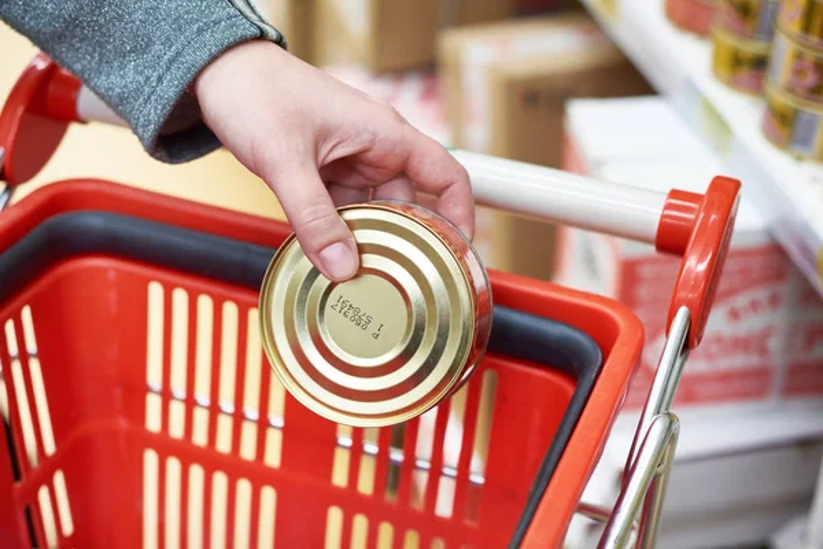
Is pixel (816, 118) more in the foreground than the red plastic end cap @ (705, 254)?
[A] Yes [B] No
[B] No
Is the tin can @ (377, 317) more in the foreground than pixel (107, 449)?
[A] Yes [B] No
[A] Yes
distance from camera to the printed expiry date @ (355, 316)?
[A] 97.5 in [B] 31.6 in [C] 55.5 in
[B] 31.6 in
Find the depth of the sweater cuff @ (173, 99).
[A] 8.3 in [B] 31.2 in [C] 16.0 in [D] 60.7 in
[B] 31.2 in
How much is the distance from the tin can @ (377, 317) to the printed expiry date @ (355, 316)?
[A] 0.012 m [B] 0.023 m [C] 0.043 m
[A] 0.012 m
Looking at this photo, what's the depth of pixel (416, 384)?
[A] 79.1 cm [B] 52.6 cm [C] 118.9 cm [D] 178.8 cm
[A] 79.1 cm
